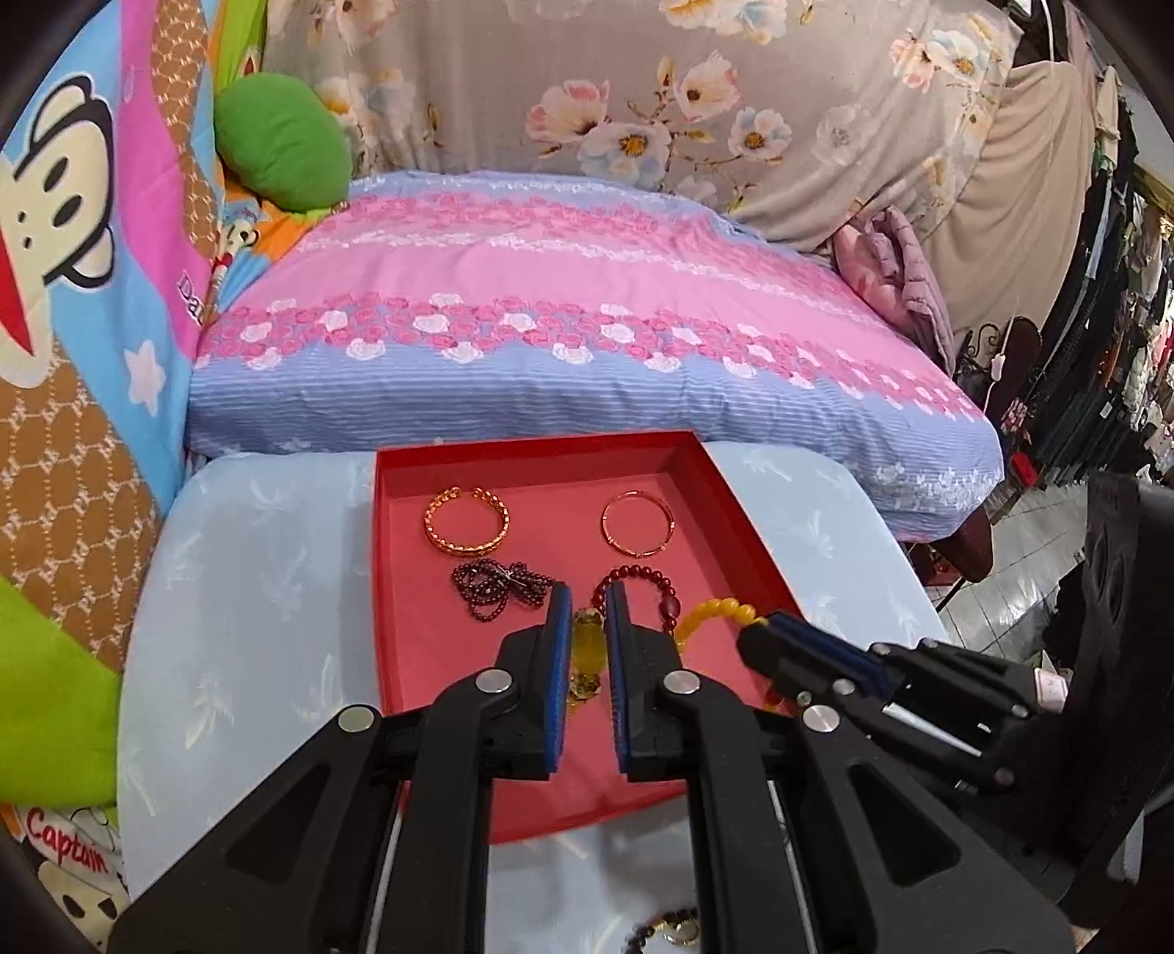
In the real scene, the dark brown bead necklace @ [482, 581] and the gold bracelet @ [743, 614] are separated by 174 mm, point to point.
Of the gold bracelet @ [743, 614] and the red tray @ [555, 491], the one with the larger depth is the red tray.
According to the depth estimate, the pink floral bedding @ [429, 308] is 434 mm from the camera.
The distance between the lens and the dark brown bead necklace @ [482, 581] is 276 mm.
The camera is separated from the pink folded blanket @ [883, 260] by 835 mm.
